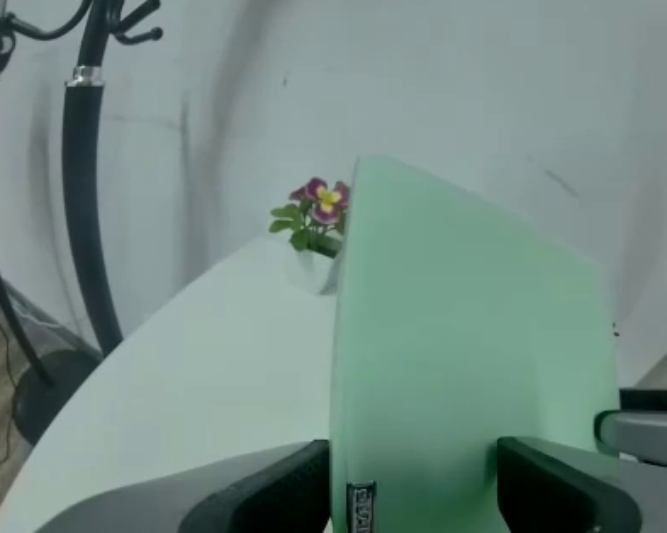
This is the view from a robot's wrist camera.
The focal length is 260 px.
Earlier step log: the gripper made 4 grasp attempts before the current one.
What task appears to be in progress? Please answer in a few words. Handling a green folder-like object
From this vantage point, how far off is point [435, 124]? approx. 35.7 cm
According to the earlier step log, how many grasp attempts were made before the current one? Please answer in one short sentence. The gripper made 4 grasp attempts before the current one.
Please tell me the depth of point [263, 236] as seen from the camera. approx. 48.1 cm
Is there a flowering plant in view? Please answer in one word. Yes
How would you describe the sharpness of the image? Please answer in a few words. Slightly soft and blurry
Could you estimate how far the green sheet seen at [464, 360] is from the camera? approx. 9.7 cm
